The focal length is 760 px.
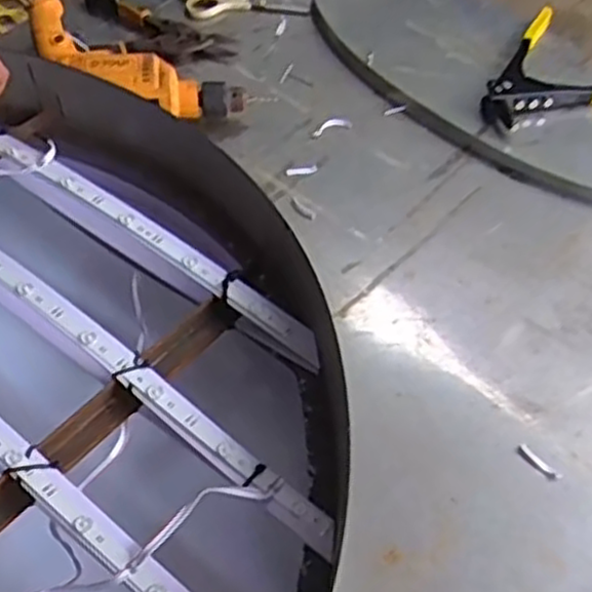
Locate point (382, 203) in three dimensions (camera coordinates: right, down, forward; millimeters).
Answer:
(105, -109, 954)

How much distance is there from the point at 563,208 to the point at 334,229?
0.28m

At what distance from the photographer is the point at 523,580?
25.64 inches

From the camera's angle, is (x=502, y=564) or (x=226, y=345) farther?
(x=226, y=345)

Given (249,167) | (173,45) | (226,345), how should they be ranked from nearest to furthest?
(226,345), (249,167), (173,45)

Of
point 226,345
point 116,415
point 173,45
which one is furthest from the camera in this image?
point 173,45

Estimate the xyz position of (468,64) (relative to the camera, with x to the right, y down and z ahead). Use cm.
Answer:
(24.1, -32.0, 112.3)

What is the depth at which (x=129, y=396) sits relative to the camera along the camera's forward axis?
0.64 m

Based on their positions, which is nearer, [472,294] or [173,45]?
[472,294]

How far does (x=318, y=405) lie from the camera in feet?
2.15

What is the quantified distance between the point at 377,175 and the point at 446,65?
10.76 inches

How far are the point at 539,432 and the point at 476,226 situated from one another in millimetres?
281

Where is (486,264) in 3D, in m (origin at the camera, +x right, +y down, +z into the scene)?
(0.219, -0.034, 0.892)

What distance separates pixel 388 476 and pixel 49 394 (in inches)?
13.19

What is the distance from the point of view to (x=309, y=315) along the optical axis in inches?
26.71

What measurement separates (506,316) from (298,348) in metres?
0.29

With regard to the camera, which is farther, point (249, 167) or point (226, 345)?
point (249, 167)

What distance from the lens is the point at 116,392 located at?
0.64 m

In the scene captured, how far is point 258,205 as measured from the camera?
73.2 cm

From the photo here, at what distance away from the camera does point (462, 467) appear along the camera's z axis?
0.72 metres

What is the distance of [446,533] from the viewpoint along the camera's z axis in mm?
672

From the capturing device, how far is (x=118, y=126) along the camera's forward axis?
844 millimetres

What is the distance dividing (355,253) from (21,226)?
1.251 ft
